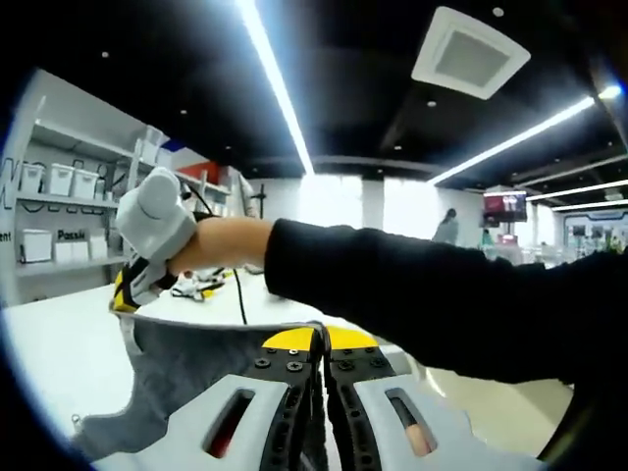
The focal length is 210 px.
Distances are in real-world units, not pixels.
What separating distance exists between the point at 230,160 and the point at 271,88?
2.789 metres

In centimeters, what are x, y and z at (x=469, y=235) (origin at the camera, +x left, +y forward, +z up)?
(-455.7, 505.7, -0.4)

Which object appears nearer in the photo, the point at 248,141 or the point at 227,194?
the point at 248,141

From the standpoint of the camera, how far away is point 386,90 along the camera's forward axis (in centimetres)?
196.5

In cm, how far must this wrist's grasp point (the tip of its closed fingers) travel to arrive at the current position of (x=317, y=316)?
62.5

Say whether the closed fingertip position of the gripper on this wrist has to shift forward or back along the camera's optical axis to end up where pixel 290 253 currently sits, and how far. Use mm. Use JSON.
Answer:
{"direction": "forward", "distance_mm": 61}

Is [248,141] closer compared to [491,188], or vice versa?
[248,141]

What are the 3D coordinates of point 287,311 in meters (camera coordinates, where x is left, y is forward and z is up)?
(0.110, 0.729, -0.283)

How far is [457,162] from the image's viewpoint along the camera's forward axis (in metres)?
3.665

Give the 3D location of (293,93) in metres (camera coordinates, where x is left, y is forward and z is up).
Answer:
(0.307, 2.229, 1.816)

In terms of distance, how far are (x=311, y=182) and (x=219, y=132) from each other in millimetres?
3106

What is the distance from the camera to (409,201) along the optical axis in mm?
5417

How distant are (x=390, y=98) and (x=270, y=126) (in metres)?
1.949

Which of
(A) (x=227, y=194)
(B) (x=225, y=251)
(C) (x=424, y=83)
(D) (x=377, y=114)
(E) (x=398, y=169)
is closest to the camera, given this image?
(B) (x=225, y=251)

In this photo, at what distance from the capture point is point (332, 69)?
1718mm

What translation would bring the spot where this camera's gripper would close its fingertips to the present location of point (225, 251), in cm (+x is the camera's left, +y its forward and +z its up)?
(9.0, 6.9, 3.4)

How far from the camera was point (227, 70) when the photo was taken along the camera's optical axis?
1591 millimetres

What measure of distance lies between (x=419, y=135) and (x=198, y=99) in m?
3.455

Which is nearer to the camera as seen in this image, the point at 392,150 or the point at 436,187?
the point at 392,150

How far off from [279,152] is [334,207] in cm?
216.1

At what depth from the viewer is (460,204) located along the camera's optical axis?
5.181 meters

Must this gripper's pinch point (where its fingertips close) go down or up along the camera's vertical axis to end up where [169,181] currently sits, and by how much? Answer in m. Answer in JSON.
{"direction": "up", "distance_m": 0.101}

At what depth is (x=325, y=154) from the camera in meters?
4.409

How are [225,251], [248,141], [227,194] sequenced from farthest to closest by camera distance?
1. [227,194]
2. [248,141]
3. [225,251]

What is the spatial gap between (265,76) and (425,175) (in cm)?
475.0

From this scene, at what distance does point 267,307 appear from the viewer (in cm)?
75.2

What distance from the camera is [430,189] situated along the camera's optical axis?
5341 millimetres
